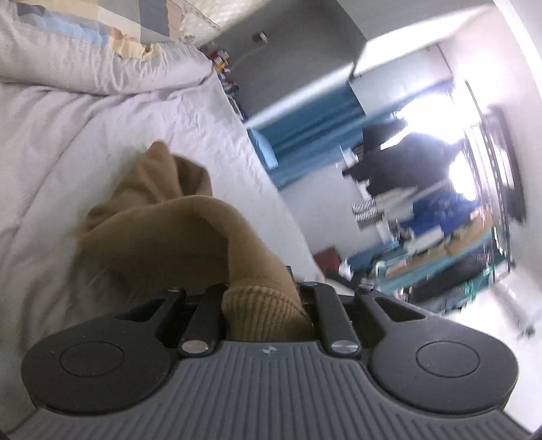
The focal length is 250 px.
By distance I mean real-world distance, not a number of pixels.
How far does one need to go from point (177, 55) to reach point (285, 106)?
4.296 feet

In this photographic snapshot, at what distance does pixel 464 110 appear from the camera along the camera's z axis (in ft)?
6.18

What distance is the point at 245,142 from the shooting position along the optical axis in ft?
3.65

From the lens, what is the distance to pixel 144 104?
569 millimetres

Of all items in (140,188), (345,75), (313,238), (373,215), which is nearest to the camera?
(140,188)

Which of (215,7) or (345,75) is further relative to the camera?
(345,75)

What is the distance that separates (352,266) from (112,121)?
2814 mm

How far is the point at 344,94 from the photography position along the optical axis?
2.27 metres

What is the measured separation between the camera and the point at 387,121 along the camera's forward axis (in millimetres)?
2001

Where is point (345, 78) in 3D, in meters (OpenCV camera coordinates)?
(0.640, -1.156, 1.892)

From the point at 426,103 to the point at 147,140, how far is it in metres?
2.59

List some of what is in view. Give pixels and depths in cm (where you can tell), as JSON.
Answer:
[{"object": "tan garment", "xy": [163, 223]}, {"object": "white bedding", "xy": [112, 129], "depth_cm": 43.0}]

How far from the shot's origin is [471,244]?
1.58 meters

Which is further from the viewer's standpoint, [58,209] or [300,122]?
[300,122]

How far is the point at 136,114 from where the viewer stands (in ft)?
1.72

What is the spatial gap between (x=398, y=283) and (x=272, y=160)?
1515mm

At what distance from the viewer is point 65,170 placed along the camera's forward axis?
0.30 m

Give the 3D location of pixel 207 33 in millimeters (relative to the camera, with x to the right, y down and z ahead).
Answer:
(-328, -956, 1071)
